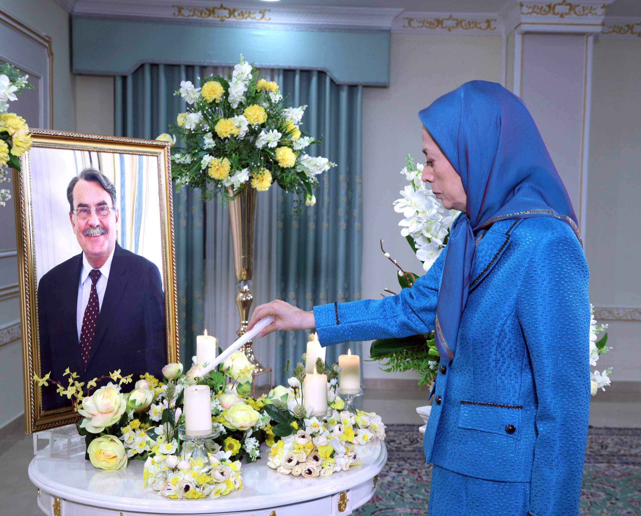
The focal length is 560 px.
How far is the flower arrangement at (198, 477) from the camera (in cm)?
125.3
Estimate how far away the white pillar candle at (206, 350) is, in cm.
168.1
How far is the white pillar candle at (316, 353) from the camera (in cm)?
171.2
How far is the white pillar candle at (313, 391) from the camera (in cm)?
150.1
